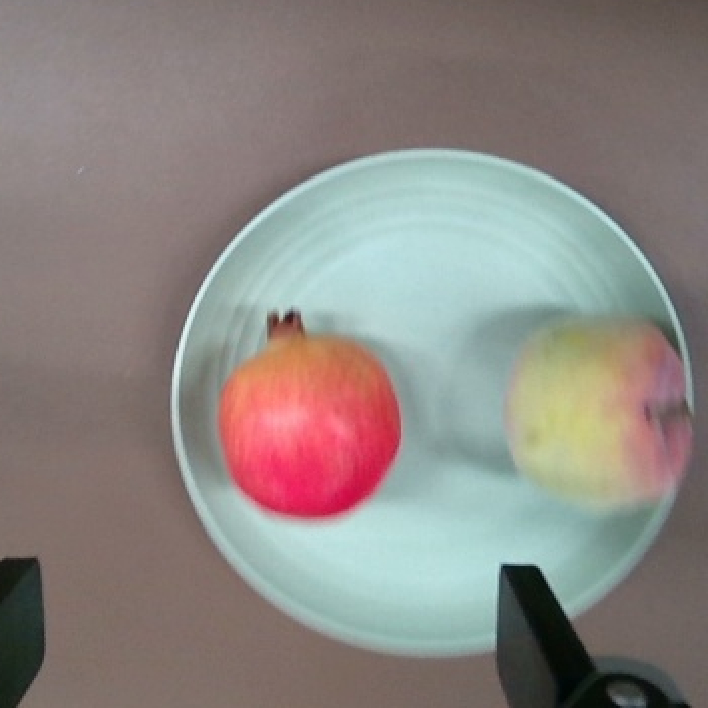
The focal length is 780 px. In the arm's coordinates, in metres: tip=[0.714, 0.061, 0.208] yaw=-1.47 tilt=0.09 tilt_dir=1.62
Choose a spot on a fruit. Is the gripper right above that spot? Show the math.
Fruit: at (307, 420)
Where the gripper would land: (327, 410)
Offset right in the picture: about -0.008 m
Offset up in the picture: about -0.004 m
Picture right, in the arm's axes = (cos(yaw), sin(yaw)) = (cos(-1.47), sin(-1.47)) = (0.101, -0.995)
Picture up, in the arm's axes = (-sin(yaw), cos(yaw)) = (0.995, 0.101)
Move = offset right * picture right + offset up * picture up = -0.008 * (0.101, -0.995) + (-0.004) * (0.995, 0.101) = (-0.005, 0.008) m
Goal = tip + move = (0.714, 0.061) + (-0.005, 0.008) = (0.709, 0.069) m
Length of the move = sqrt((-0.005)^2 + 0.008^2) = 0.009 m
Lined up (within 0.02 m)? 0.009 < 0.02, so yes
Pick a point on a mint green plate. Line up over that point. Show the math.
Mint green plate: at (432, 255)
Where the gripper would land: (327, 410)
Offset right in the picture: about 0.043 m
Offset up in the picture: about 0.056 m
Picture right, in the arm's axes = (cos(yaw), sin(yaw)) = (cos(-1.47), sin(-1.47)) = (0.101, -0.995)
Picture up, in the arm's axes = (-sin(yaw), cos(yaw)) = (0.995, 0.101)
Move = offset right * picture right + offset up * picture up = 0.043 * (0.101, -0.995) + 0.056 * (0.995, 0.101) = (0.060, -0.037) m
Goal = tip + move = (0.714, 0.061) + (0.060, -0.037) = (0.774, 0.024) m
Length of the move = sqrt(0.060^2 + (-0.037)^2) = 0.070 m
Lined up already (within 0.02 m)? 0.070 >= 0.02, so no
